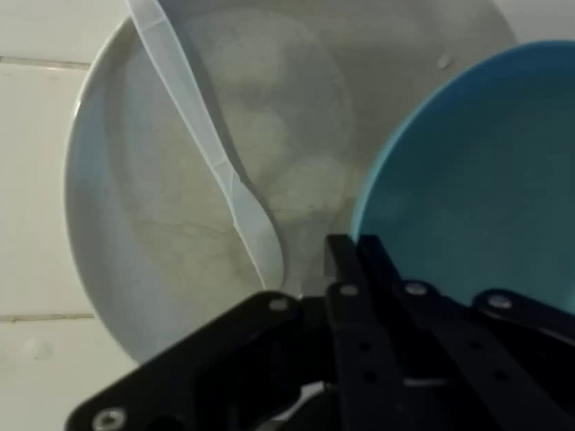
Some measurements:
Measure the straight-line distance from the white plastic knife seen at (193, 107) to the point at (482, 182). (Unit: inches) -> It's about 4.7in.
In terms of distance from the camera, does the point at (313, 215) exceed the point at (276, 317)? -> yes
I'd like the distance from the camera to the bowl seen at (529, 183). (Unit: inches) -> Approximately 8.5in.
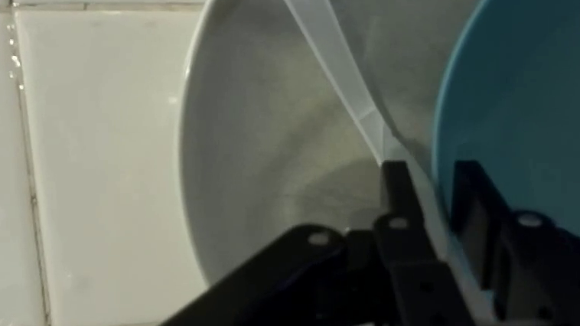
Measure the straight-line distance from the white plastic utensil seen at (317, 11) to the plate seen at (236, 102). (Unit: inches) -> It's about 1.5in.
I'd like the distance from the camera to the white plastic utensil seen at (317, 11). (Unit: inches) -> Approximately 6.4in.
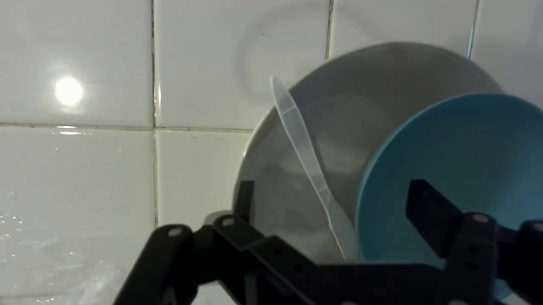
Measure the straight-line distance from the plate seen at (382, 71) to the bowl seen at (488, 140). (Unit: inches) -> It's about 3.5in.
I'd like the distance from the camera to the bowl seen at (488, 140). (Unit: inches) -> Approximately 8.3in.
